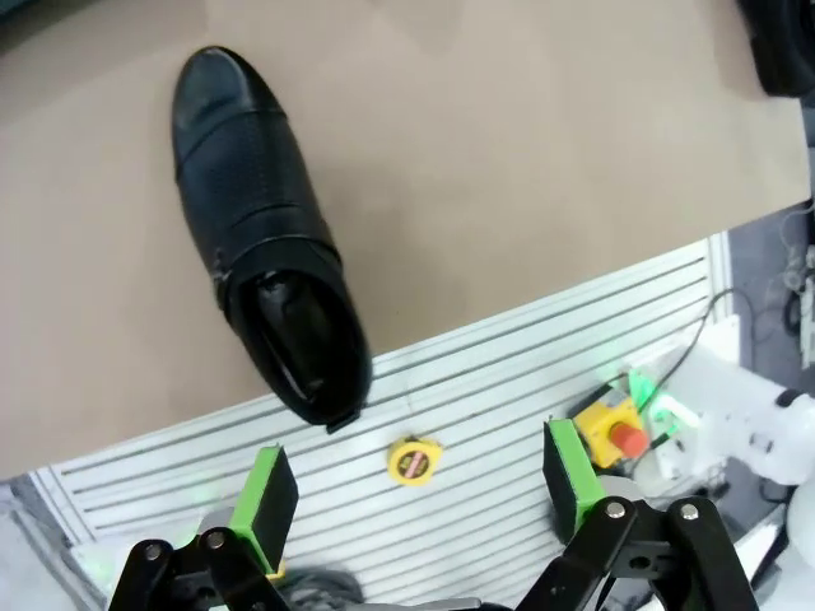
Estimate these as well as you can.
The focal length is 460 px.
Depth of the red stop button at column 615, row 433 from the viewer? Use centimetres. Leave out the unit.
52.5
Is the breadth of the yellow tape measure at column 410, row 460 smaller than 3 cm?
No.
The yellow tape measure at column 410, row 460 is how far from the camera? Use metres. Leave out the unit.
0.531
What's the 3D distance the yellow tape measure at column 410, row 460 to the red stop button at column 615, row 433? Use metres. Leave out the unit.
0.257
